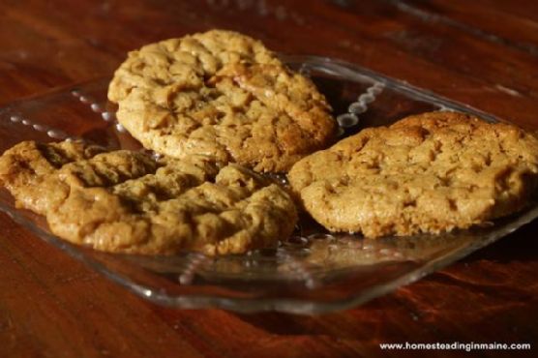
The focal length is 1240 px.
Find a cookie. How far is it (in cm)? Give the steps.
Pixel: (221, 102)
Edge pixels: (112, 80), (333, 127)
Span in pixels = √((333 − 112)² + (127 − 80)²) = 226 px
True span ≈ 7.0 cm
Distance = focal length × true span ÷ span in pixels = 1240 × 7.0 ÷ 226 = 38.4 cm
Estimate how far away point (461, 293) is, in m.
0.331
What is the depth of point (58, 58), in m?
0.471
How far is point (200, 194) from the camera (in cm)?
33.4
